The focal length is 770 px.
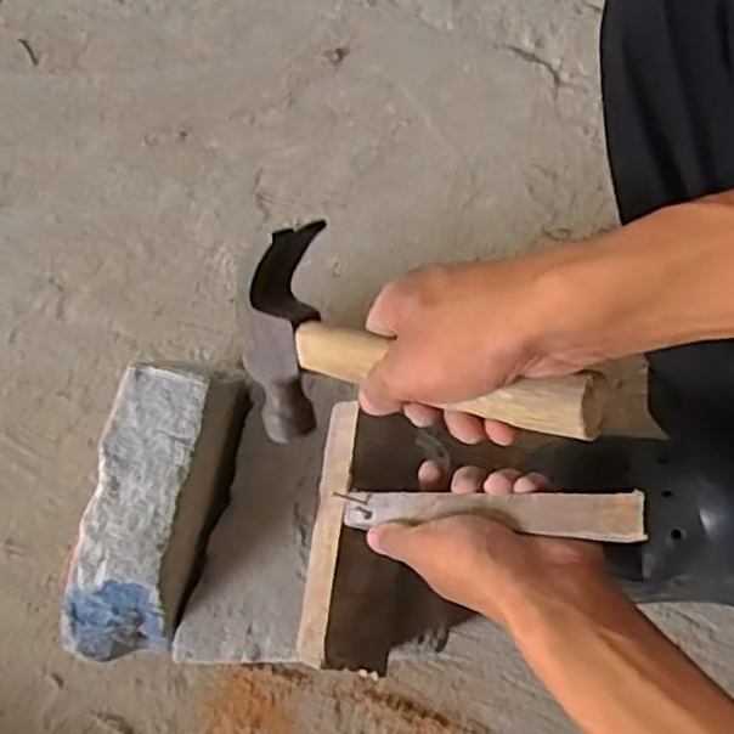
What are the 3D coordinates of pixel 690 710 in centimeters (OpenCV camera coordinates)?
(13.3, 14.1, 31.5)

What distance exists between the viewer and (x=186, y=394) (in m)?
0.497

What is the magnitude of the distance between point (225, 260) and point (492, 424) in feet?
1.222

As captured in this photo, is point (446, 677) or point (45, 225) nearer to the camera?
point (446, 677)

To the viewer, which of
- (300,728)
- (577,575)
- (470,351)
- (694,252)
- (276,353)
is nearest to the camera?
(694,252)

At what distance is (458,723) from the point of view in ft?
1.881

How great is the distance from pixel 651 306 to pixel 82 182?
1.788 feet

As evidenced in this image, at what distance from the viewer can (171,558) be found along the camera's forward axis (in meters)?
0.487

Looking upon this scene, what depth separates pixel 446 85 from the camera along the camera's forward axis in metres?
0.677

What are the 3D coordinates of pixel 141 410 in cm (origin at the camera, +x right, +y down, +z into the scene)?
(-14.8, 2.8, 50.2)

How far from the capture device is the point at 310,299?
2.105 ft

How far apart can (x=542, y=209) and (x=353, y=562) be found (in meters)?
0.345

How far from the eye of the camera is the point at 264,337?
0.429m

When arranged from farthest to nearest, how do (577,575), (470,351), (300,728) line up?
(300,728)
(577,575)
(470,351)

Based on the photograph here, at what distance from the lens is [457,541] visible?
15.10 inches

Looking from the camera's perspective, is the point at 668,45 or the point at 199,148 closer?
the point at 668,45

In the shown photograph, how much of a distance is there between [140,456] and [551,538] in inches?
10.45

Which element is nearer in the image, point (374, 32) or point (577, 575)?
point (577, 575)

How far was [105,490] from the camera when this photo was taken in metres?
0.493

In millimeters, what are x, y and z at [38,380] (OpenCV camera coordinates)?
(-271, 12, 630)

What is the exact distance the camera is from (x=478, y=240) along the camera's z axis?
0.655 meters

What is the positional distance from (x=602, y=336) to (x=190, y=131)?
494mm

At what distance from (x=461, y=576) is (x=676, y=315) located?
172 mm
